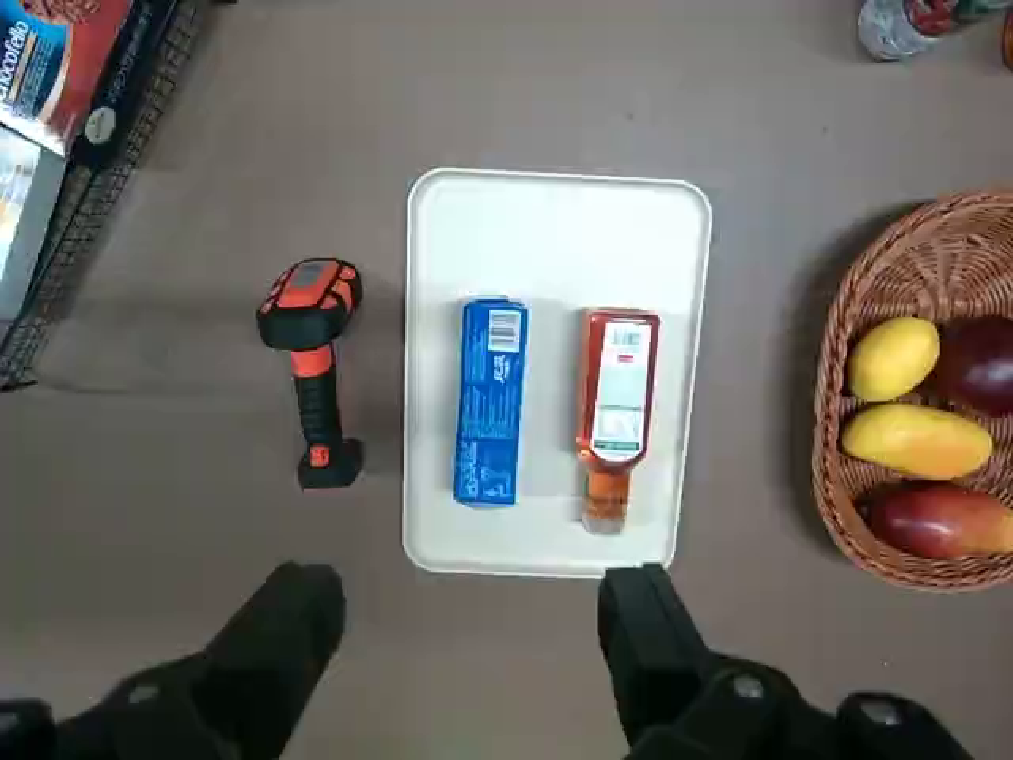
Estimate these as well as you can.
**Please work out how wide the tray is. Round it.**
0.27 m

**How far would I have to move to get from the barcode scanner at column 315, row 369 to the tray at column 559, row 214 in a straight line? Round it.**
0.25 m

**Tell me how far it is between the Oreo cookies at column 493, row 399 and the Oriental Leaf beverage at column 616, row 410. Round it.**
0.10 m

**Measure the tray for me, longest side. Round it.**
0.38 m

